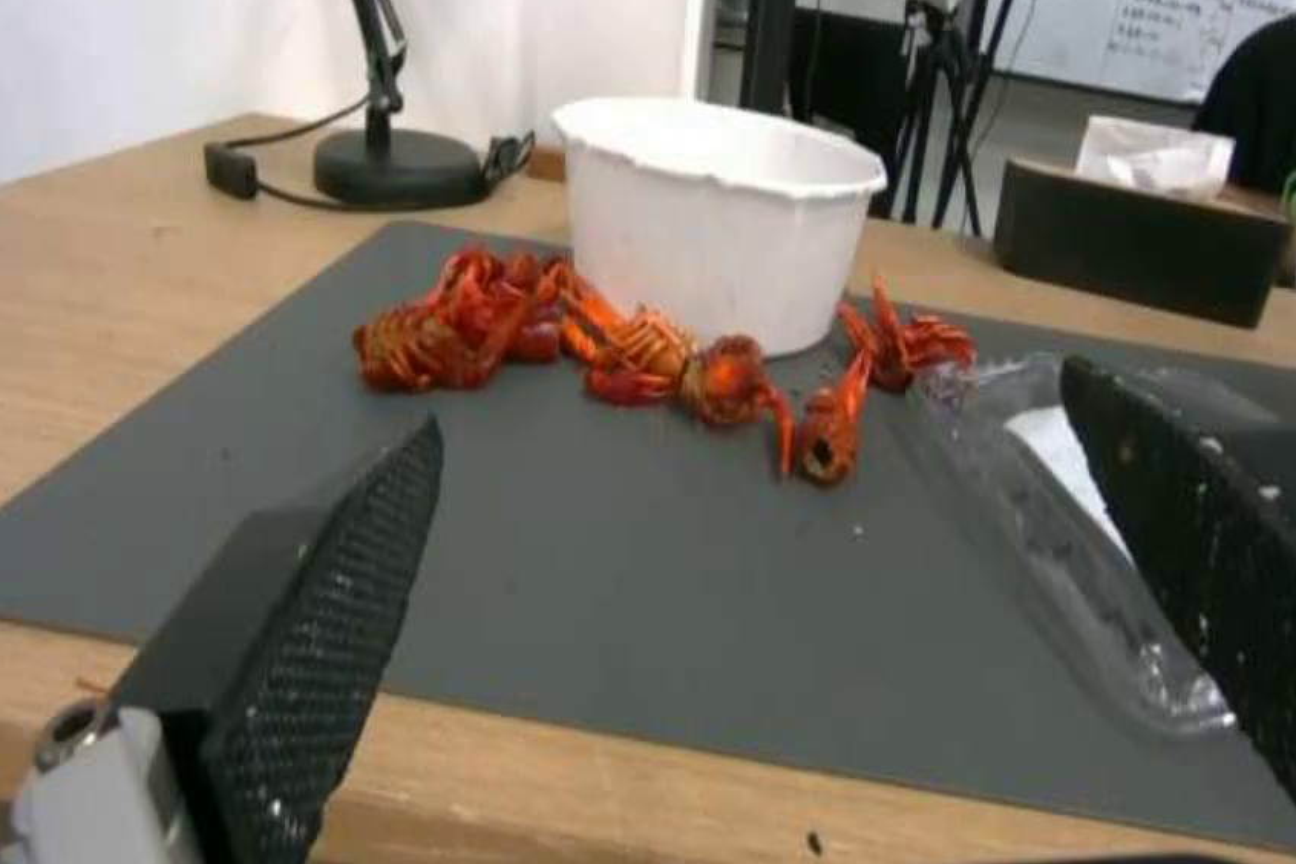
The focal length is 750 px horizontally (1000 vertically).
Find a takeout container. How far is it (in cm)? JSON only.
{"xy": [717, 216], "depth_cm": 42.6}
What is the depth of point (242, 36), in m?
0.814
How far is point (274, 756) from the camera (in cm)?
7.5
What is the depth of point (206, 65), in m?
0.825
